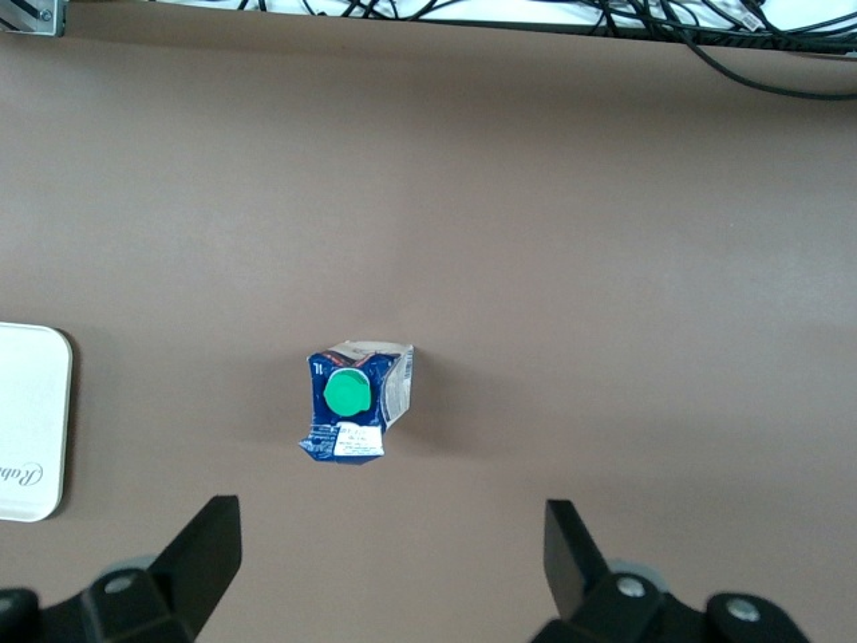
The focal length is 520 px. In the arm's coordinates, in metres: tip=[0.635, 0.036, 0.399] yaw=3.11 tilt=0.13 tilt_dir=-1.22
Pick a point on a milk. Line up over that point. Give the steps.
Milk: at (355, 401)
Spot straight below the gripper: (437, 380)
Gap right in the image ≈ -0.052 m
Gap up in the image ≈ 0.007 m, ignoring height (the point only appears below the landing spot because of the viewpoint)
Image right, in the arm's axes = (cos(yaw), sin(yaw)) = (cos(3.11), sin(3.11)) = (-1.000, 0.032)
Image up, in the arm's axes = (-sin(yaw), cos(yaw)) = (-0.032, -1.000)
Move = gap right × image right + gap up × image up = -0.052 × (-1.000, 0.032) + 0.007 × (-0.032, -1.000) = (0.052, -0.009) m
Target = tip + move = (0.635, 0.036) + (0.052, -0.009) = (0.687, 0.027) m
Distance to move = √(0.052² + (-0.009)²) = 0.053 m
Lined up before the move (within 0.02 m)? 0.053 ≥ 0.02, so no
